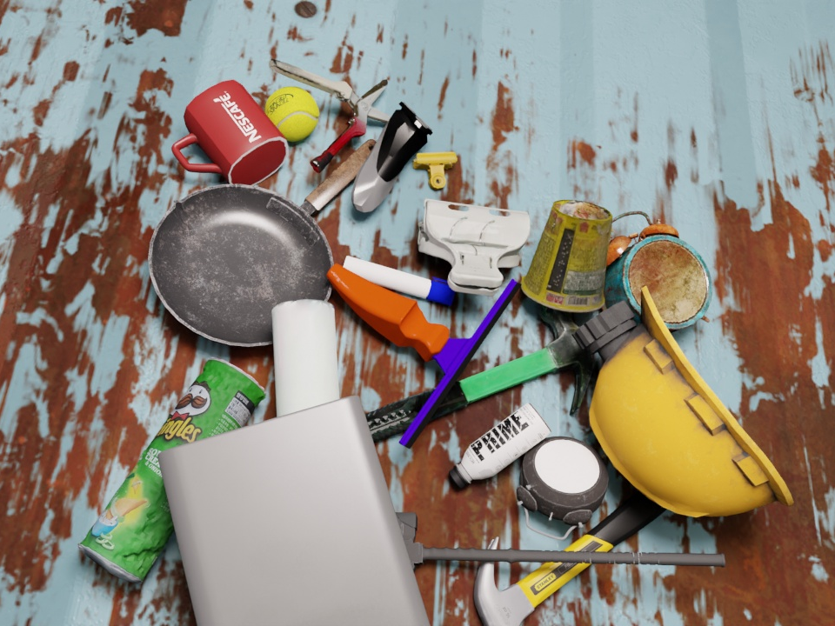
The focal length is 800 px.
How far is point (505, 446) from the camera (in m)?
0.832
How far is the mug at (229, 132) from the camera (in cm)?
94.5
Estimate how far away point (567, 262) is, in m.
0.865
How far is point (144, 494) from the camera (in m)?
0.754
